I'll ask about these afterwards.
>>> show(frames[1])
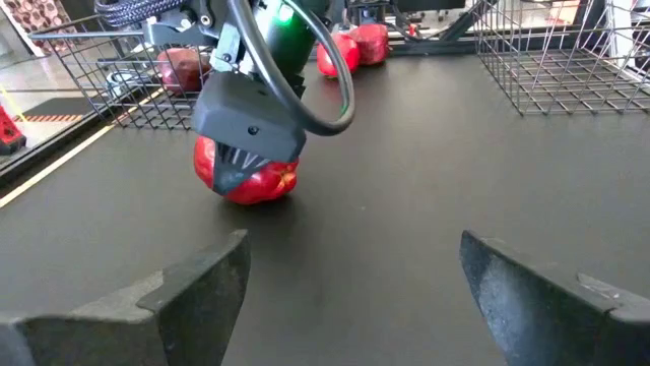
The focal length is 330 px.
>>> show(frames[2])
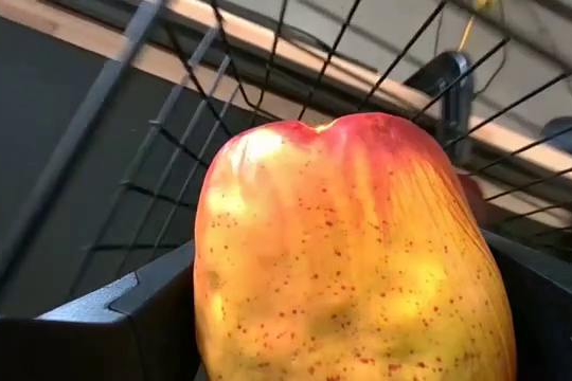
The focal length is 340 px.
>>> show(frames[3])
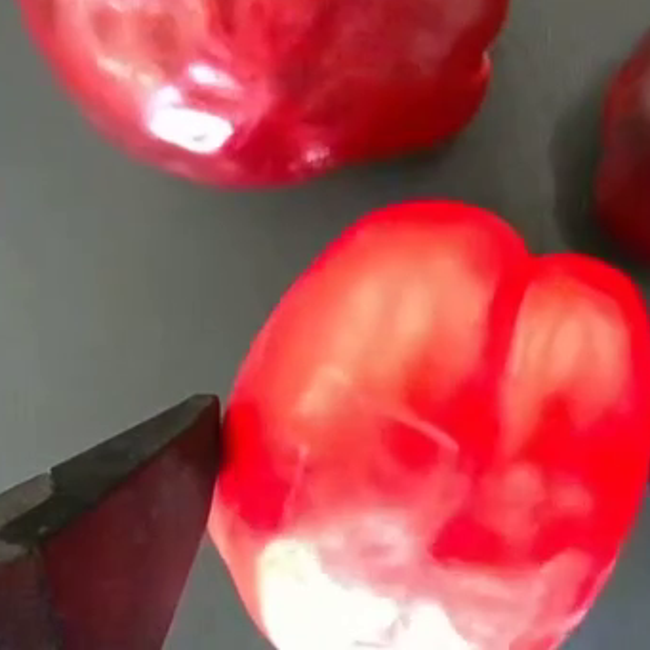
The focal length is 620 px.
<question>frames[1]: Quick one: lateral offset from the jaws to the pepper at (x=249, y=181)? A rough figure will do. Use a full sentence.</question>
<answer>Compared with the fingertips, the pepper at (x=249, y=181) sits off to the side by 0.07 m to the left.</answer>
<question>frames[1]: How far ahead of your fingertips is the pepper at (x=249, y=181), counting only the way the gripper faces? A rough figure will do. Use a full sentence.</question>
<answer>The axial distance from the jaws to the pepper at (x=249, y=181) is 0.15 m.</answer>
